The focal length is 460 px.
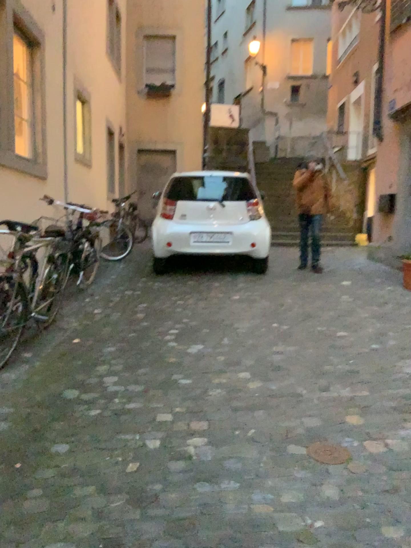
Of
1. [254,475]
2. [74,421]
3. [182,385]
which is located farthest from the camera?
[182,385]

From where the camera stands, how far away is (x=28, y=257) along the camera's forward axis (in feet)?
11.7

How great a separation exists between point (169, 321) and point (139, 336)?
461 mm

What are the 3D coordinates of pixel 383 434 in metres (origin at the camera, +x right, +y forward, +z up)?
(0.90, 2.30, -0.84)

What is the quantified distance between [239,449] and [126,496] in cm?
59

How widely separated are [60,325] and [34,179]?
1495 mm

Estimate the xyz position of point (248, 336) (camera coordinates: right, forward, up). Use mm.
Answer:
(366, 3811, -570)

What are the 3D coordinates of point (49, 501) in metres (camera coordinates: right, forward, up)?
(-0.62, 1.83, -0.94)

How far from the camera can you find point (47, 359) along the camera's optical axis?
3.28m

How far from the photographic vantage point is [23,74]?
13.5 feet

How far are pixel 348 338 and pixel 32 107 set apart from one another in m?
3.57

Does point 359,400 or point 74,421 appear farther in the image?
point 359,400

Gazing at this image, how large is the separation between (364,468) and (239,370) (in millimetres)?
1203

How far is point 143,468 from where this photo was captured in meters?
2.03

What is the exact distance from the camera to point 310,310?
455cm

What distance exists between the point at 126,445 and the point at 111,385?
2.35 feet

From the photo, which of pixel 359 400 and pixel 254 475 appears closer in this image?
pixel 254 475

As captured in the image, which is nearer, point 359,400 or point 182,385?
point 359,400

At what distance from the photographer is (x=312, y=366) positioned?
3162 mm

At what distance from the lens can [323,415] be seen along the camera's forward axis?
2.48 meters

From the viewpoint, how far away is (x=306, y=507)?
1779 mm

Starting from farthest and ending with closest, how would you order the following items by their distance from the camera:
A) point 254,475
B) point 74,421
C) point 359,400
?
1. point 359,400
2. point 74,421
3. point 254,475

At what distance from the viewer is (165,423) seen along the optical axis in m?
2.42
